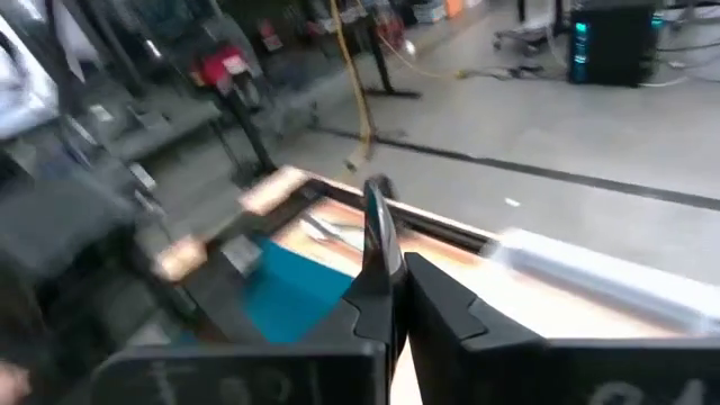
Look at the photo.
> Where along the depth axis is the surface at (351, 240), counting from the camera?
Roughly 58 cm.
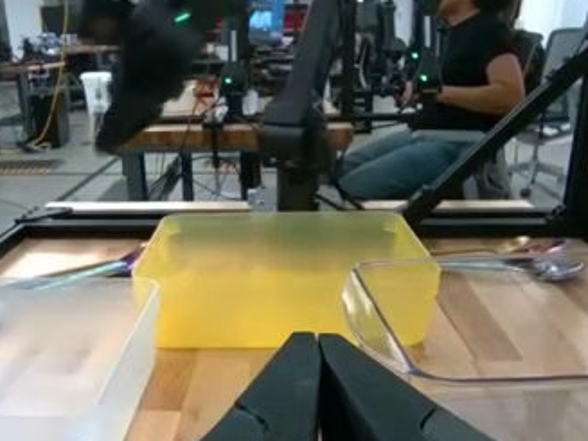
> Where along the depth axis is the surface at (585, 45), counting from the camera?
Roughly 70 cm.
